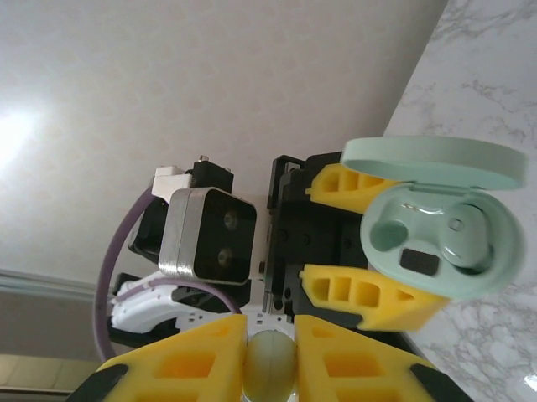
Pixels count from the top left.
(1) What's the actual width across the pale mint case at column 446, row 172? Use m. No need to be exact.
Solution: 0.05 meters
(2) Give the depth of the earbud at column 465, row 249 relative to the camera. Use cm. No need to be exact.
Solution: 11 centimeters
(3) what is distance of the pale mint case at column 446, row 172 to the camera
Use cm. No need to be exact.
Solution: 10 centimeters
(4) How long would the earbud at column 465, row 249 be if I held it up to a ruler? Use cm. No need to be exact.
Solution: 2 centimeters
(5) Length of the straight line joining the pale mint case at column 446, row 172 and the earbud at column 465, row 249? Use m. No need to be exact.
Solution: 0.03 meters
